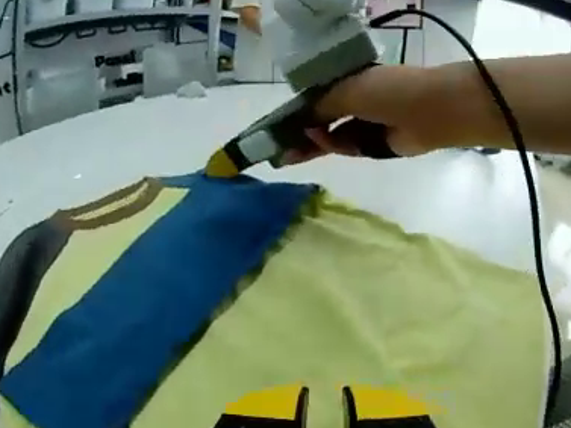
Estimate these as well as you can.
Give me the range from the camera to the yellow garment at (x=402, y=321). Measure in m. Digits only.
0.197
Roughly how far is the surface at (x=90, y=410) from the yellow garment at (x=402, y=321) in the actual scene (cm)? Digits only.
20.0
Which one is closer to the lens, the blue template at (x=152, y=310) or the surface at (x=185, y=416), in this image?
surface at (x=185, y=416)
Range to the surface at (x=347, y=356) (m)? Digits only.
0.172
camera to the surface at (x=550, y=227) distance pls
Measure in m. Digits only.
2.098
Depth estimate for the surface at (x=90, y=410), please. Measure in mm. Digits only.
122
